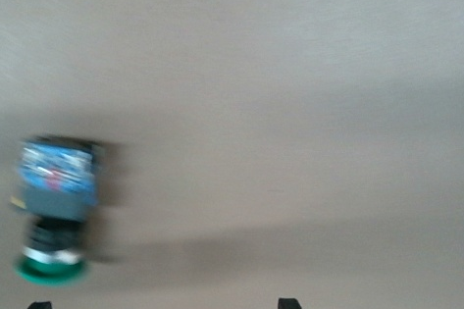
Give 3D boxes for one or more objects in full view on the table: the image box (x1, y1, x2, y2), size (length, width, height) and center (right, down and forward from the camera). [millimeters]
- blue toy figure: [12, 135, 101, 284], [79, 39, 28], [-96, 29, 203] mm

